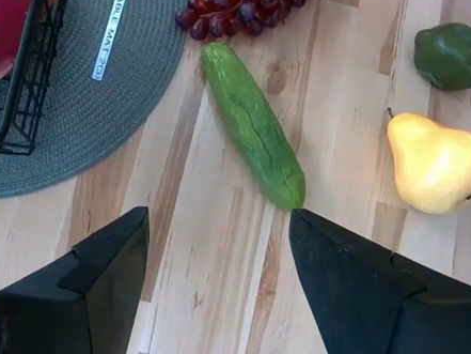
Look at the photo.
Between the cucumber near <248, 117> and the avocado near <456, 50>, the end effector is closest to the cucumber.
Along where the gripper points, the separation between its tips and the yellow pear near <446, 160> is fifteen centimetres.
